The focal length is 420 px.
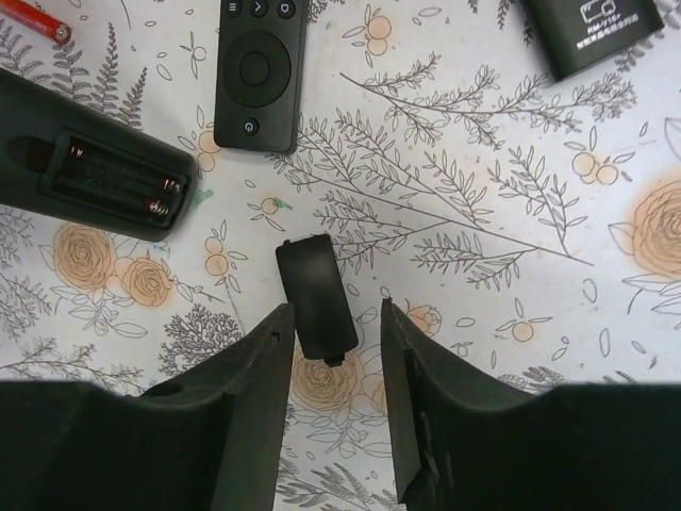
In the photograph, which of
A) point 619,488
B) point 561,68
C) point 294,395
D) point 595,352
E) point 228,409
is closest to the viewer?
point 619,488

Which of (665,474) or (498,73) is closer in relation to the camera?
(665,474)

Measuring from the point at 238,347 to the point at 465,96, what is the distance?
0.143 meters

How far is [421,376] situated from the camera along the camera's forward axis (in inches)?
3.31

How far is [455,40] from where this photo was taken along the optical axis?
176 mm

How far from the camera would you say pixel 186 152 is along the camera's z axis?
7.97 inches

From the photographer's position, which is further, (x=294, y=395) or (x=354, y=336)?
(x=294, y=395)

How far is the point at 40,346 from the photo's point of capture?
244 millimetres

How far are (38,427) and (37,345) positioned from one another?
0.872ft

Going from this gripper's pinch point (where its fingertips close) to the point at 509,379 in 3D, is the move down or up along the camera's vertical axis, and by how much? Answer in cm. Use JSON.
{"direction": "down", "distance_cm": 3.7}

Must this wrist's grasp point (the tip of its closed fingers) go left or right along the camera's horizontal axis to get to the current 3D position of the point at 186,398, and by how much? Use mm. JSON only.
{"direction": "left", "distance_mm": 24}

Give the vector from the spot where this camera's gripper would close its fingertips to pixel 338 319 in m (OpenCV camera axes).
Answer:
(0.000, 0.009, 0.045)

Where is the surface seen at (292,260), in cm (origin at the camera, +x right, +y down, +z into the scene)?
(-2.3, 0.0, 19.7)

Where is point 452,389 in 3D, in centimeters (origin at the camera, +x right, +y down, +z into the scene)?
(2.0, 2.3, 7.5)

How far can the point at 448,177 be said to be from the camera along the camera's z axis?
185 mm

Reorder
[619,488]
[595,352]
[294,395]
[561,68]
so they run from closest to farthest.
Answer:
[619,488] → [561,68] → [595,352] → [294,395]

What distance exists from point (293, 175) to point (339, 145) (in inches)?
1.03

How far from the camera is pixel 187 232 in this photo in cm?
21.4

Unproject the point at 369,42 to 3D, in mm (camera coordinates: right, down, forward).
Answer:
(13, -96, 183)

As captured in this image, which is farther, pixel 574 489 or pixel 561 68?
pixel 561 68

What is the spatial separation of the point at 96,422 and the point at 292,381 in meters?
0.186

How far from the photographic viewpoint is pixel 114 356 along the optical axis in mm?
235

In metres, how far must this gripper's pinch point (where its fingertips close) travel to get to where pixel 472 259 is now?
0.075

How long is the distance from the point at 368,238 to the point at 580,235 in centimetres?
9.2

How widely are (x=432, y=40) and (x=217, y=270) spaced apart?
0.483 ft

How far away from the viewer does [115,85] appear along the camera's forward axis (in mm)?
209

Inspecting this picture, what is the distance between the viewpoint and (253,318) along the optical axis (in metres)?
0.214
